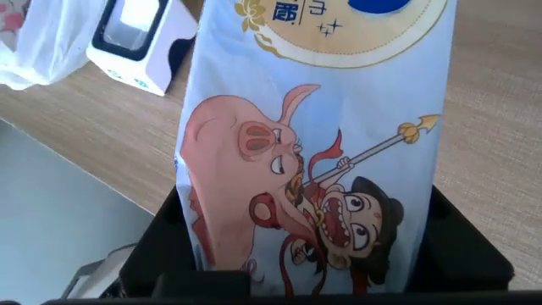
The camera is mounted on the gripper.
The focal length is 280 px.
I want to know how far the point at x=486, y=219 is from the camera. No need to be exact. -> About 11 in.
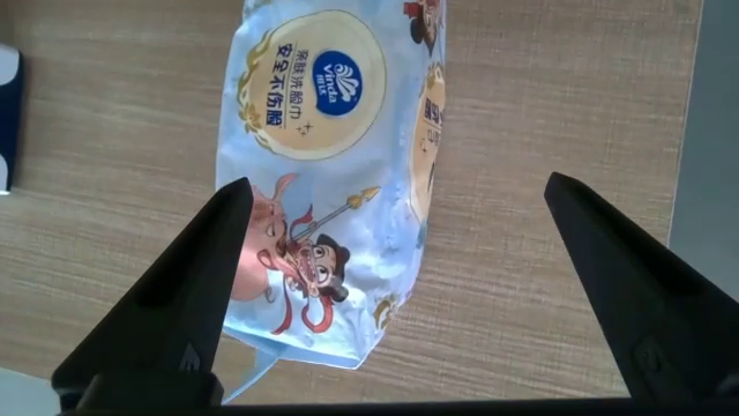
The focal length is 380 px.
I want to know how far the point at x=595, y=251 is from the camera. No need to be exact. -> About 4 in.
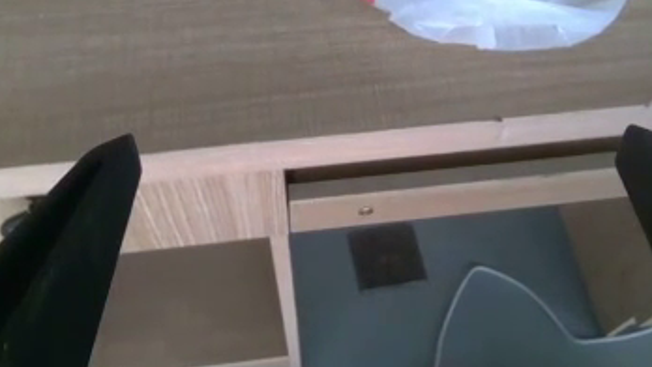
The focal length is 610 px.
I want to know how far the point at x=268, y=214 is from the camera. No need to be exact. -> About 17 in.
